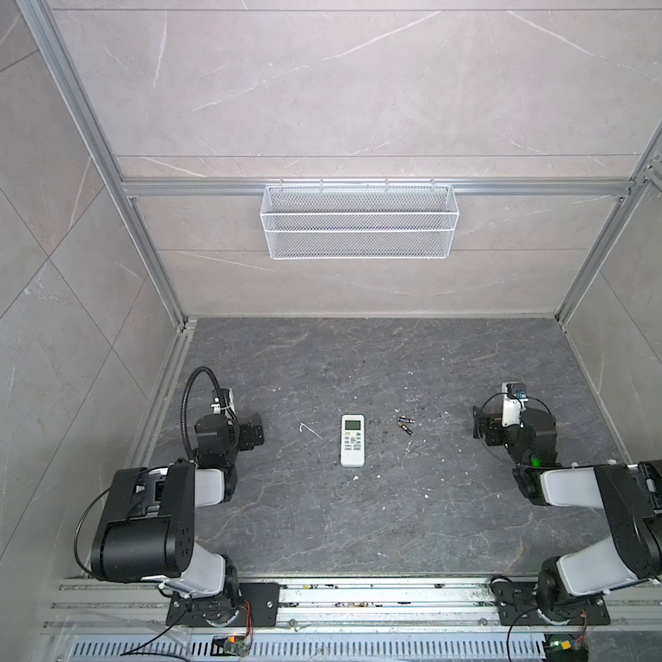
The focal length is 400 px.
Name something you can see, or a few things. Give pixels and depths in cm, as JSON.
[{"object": "white wire mesh basket", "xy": [311, 228], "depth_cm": 89.6}]
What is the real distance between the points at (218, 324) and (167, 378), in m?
0.216
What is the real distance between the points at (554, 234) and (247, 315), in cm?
90.6
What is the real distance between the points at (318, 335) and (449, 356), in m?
0.387
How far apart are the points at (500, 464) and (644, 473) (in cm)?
42.2
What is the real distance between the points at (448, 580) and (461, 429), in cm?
33.6
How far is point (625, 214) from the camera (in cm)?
97.5
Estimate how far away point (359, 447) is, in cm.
94.4
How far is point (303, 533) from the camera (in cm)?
83.8
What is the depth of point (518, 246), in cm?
108.0
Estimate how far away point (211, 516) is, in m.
0.858
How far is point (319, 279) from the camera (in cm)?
117.0
